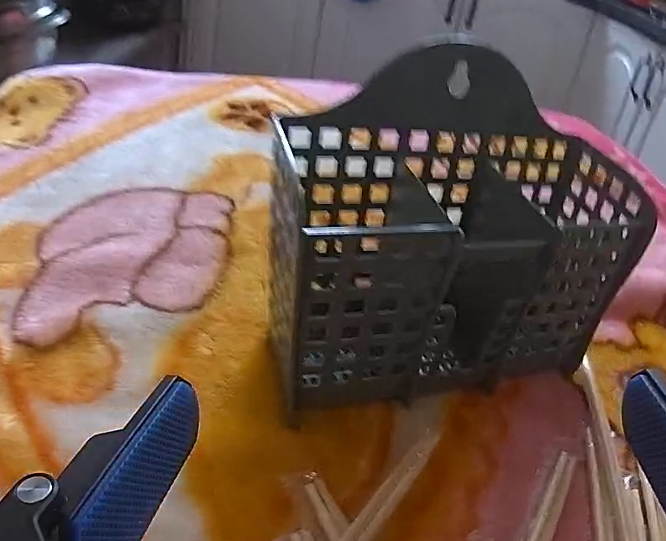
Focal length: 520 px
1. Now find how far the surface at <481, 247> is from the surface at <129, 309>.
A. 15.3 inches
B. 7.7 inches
B
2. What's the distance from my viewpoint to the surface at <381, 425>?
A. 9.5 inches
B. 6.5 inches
A
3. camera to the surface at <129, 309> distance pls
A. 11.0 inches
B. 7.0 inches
A
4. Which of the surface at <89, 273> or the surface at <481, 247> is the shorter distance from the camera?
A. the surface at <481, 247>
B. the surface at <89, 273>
A
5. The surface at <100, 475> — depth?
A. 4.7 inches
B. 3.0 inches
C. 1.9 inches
B
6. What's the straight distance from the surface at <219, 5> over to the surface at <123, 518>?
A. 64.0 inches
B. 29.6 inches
A
